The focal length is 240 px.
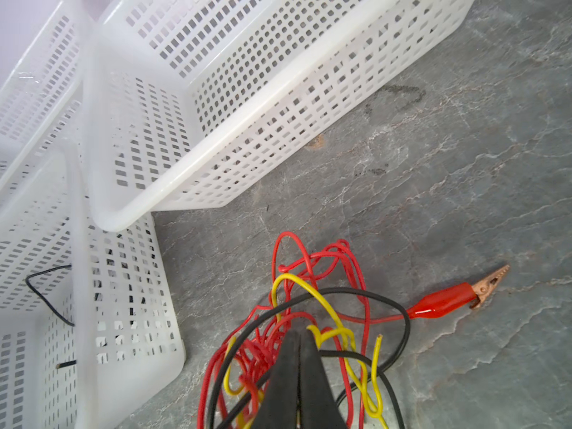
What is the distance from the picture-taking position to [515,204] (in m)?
0.149

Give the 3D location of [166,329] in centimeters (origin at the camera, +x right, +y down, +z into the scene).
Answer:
(-11.1, 10.0, 23.5)

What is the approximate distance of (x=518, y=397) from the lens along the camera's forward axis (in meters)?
0.133

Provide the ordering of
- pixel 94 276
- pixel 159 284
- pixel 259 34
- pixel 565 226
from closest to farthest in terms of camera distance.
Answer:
pixel 565 226 < pixel 94 276 < pixel 159 284 < pixel 259 34

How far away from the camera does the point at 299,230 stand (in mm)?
220

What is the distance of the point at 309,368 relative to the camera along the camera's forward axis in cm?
7.2

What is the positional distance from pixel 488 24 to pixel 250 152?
21.0 cm

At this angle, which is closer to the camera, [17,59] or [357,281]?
[357,281]

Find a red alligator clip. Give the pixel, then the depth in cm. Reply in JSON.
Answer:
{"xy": [448, 295], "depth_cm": 15.2}

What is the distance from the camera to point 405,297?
16.9 cm

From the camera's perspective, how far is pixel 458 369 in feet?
0.485

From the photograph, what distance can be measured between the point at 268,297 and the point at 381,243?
109 mm

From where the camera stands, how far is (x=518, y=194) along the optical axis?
0.149 metres

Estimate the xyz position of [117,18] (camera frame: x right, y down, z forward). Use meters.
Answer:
(-0.189, -0.208, 0.273)

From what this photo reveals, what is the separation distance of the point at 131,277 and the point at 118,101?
0.550 feet

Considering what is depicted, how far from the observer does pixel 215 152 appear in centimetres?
14.0

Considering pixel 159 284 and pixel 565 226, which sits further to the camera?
pixel 159 284

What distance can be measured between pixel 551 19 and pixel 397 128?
122 mm
